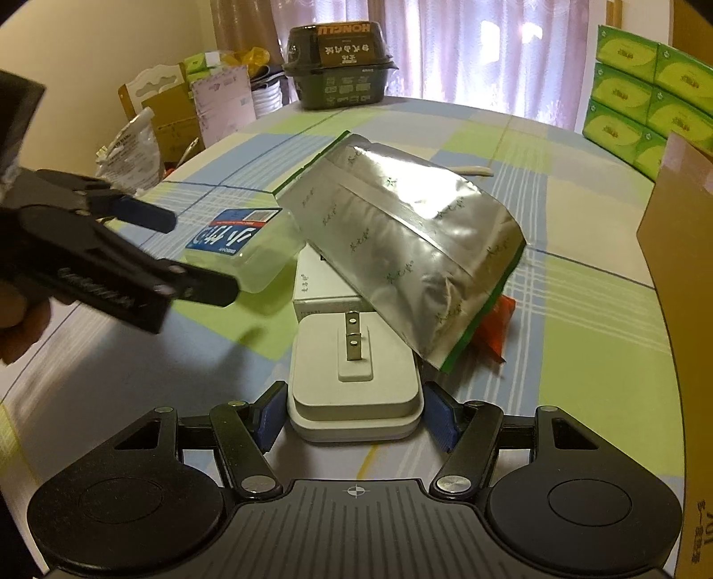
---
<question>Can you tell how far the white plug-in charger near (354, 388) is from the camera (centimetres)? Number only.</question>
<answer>13.0</answer>
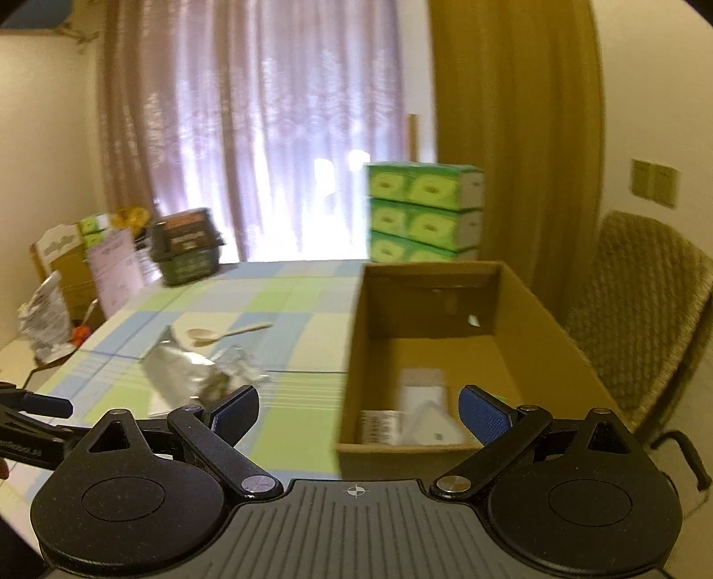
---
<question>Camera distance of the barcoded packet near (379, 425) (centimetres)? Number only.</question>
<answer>33.9</answer>
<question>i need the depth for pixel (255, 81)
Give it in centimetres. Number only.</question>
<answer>134.7</answer>
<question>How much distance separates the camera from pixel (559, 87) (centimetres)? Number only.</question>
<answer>61.3</answer>
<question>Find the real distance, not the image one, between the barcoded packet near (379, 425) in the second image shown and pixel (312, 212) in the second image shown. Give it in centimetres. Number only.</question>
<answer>152.1</answer>
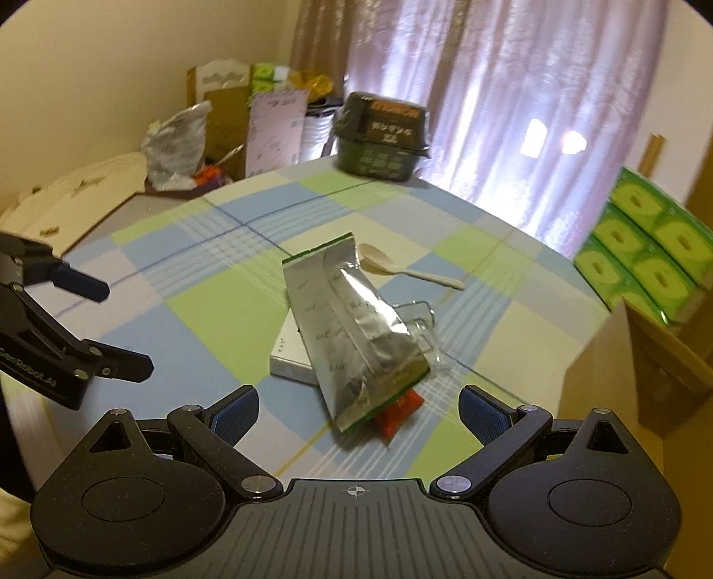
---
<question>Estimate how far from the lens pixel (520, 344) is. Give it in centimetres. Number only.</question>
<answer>38.8</answer>
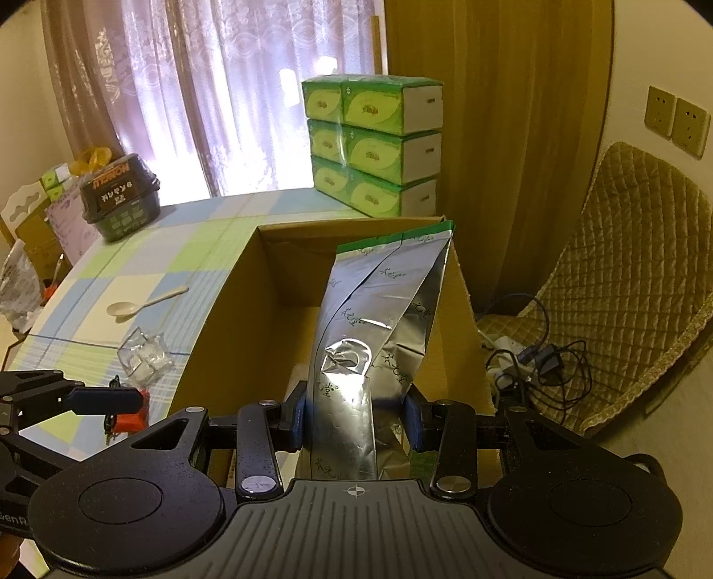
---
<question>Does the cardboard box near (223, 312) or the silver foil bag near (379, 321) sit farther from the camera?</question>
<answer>cardboard box</answer>
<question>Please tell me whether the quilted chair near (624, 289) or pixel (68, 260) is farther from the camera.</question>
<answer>pixel (68, 260)</answer>
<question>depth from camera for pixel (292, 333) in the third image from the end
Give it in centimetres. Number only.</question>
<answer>57.6</answer>
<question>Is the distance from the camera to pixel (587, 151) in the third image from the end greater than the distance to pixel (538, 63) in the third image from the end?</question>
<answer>Yes.</answer>
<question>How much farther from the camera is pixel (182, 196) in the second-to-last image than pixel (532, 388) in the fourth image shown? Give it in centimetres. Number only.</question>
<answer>26.9</answer>
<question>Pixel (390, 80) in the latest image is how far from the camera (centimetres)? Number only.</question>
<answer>40.0</answer>
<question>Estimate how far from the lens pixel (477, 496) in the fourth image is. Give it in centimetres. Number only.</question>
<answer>5.4</answer>
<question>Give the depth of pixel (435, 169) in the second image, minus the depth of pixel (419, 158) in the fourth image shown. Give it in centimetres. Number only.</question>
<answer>12.6</answer>
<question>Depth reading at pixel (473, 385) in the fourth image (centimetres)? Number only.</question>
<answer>22.8</answer>
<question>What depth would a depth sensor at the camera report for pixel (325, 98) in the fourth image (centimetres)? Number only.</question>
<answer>50.9</answer>
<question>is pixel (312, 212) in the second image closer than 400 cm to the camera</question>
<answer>Yes.</answer>
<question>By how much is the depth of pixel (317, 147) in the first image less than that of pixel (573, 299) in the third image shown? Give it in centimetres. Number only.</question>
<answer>8.3</answer>
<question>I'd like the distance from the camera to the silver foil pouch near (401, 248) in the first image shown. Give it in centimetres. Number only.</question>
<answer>15.7</answer>
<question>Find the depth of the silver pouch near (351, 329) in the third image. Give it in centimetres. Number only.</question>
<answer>25.2</answer>
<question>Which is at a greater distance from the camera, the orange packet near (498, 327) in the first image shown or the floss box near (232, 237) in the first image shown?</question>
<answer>floss box</answer>
